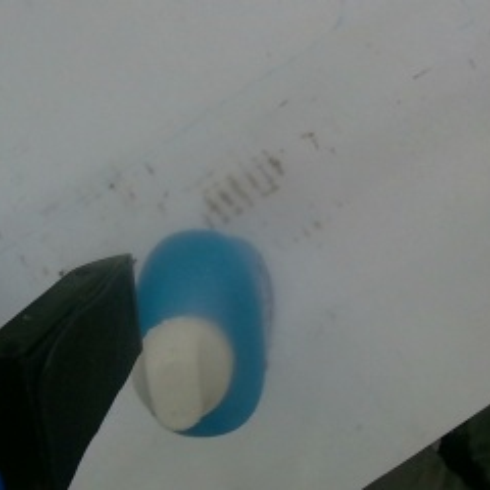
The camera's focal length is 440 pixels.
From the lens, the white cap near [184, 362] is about 5.5 inches away.
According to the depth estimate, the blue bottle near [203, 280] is 6.6 inches from the camera.
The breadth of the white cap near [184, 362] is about 1.3 inches.
